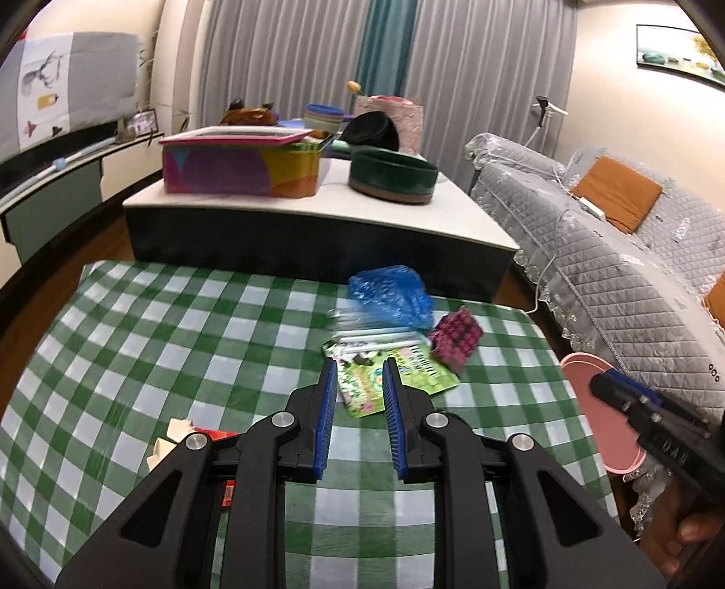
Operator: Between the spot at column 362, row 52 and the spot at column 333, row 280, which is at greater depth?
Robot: It would be the spot at column 362, row 52.
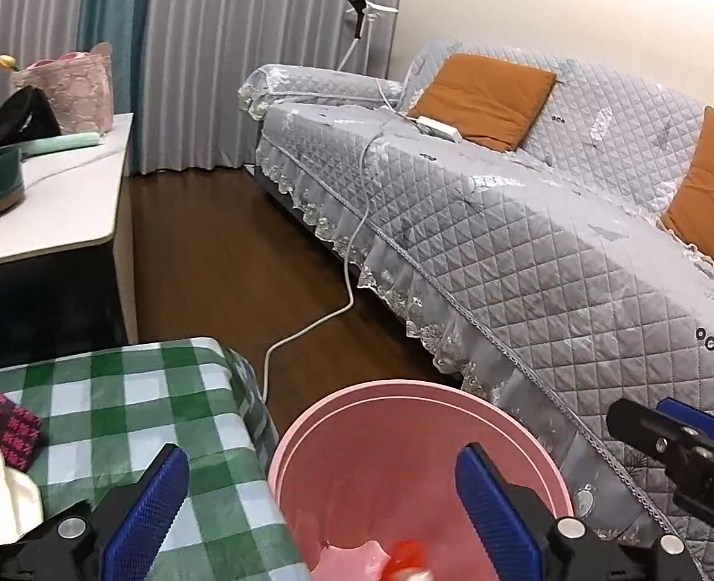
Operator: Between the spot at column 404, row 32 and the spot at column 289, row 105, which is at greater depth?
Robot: It would be the spot at column 404, row 32.
